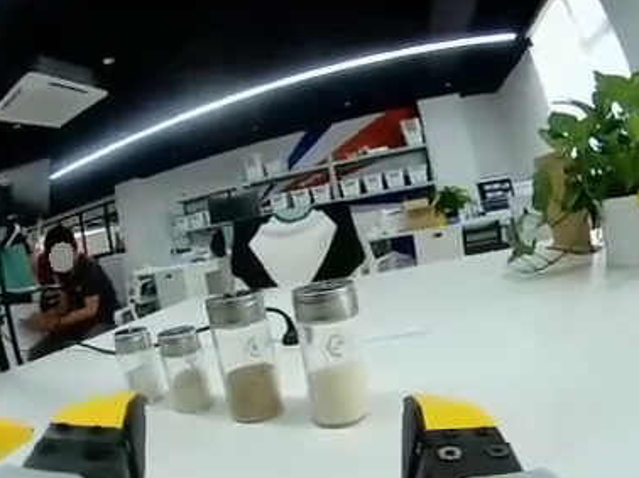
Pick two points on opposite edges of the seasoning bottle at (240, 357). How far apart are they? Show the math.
Real span ~ 5.1 cm
Opposite edges: (219, 362), (272, 351)
Span in the image = sqrt((272 - 219)**2 + (362 - 351)**2) = 54 px
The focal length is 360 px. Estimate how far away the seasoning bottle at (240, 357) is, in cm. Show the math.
Distance from the camera = focal length * real span / span in the image = 360 * 5.1 / 54 = 34.0 cm
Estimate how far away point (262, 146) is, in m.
5.655
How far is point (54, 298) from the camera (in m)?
2.002
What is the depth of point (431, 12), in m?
2.836
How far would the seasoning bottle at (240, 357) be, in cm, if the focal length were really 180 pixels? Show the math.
Distance from the camera = focal length * real span / span in the image = 180 * 5.1 / 54 = 17.0 cm
